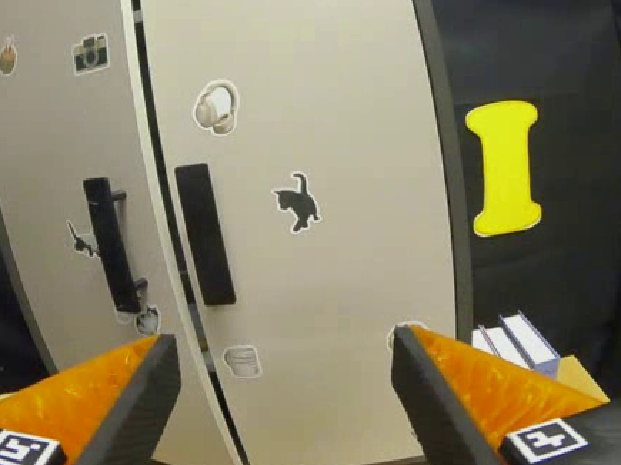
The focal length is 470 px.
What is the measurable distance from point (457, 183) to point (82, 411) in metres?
0.384

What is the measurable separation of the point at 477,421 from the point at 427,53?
370 millimetres

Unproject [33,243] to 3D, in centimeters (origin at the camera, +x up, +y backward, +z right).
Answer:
(-2.9, -44.9, -30.5)

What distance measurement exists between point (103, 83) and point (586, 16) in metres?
1.049

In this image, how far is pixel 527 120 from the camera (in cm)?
91.1

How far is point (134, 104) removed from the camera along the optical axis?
369mm

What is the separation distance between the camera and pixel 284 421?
496mm

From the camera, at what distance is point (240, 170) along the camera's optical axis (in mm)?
407

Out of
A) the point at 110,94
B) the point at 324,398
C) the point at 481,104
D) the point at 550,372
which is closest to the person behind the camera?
the point at 110,94

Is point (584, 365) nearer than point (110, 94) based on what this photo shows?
No

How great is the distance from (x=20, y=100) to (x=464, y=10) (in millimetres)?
869

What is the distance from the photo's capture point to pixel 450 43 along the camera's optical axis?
857 mm

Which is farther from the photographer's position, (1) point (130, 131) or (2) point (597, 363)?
(2) point (597, 363)

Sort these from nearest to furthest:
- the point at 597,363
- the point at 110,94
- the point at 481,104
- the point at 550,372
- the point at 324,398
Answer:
the point at 110,94 → the point at 324,398 → the point at 550,372 → the point at 481,104 → the point at 597,363

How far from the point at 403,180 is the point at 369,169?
3.4 centimetres

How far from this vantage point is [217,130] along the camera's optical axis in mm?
396

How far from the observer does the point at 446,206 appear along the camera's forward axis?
41.8 cm

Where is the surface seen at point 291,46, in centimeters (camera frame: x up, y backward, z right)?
(18.5, -37.3, -1.5)

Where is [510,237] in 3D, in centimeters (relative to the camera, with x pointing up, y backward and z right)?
(-3.2, -99.5, 45.9)

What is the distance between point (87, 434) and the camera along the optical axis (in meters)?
0.089

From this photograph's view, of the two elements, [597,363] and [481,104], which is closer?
[481,104]

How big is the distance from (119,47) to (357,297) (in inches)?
13.74

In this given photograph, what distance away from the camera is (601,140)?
92.4 centimetres
